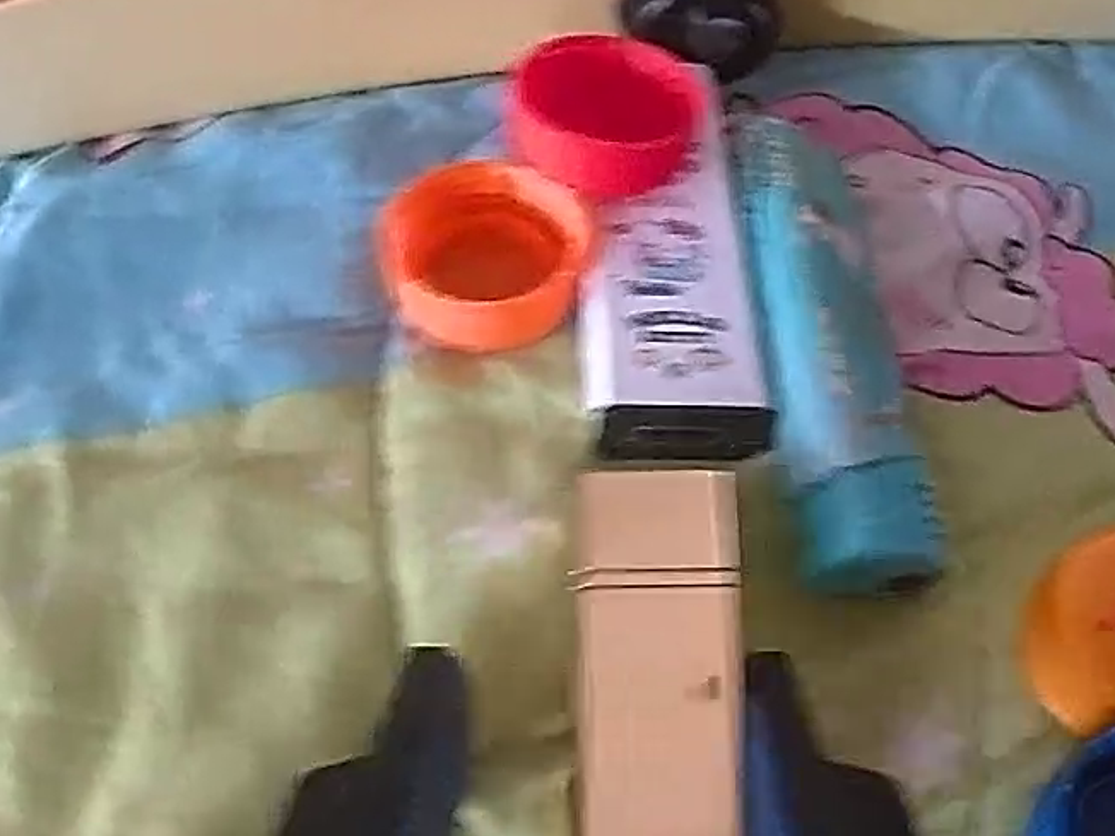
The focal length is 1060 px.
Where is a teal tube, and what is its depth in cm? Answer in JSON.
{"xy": [833, 366], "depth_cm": 14.4}
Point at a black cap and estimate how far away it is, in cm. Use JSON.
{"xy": [705, 2], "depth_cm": 17.9}
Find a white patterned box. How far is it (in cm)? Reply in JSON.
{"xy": [674, 315], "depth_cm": 15.1}
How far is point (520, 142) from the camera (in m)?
0.158
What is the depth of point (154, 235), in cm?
16.2
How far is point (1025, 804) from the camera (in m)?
0.124
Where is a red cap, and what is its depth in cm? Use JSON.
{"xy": [606, 110], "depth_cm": 16.5}
